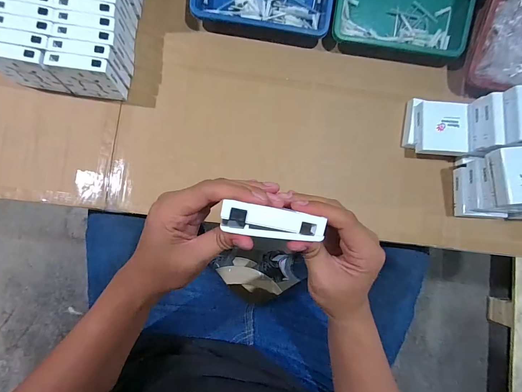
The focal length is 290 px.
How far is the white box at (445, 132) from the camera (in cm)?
49.5
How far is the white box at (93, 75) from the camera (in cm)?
45.0
